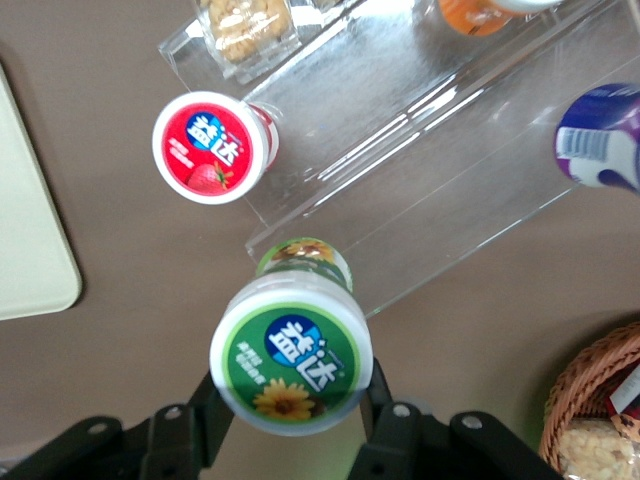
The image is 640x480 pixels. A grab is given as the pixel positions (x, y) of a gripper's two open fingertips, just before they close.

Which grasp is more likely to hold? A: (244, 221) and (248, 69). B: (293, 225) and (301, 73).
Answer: A

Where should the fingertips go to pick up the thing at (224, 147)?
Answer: [[208, 75], [239, 213]]

